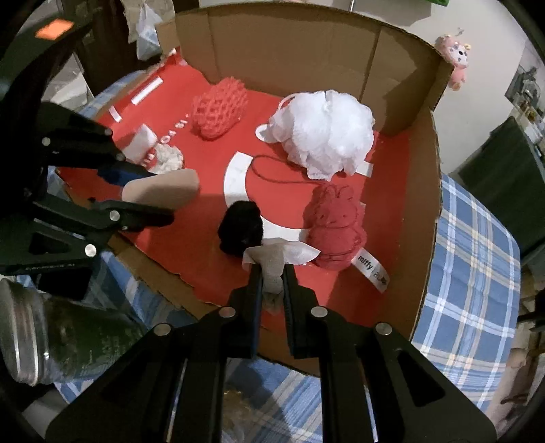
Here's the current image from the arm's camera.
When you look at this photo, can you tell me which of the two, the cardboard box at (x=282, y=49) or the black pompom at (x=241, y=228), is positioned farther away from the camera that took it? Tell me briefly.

I'd go with the cardboard box.

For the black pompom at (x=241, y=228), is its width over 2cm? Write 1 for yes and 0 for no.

1

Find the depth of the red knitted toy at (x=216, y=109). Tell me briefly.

Roughly 18.2cm.

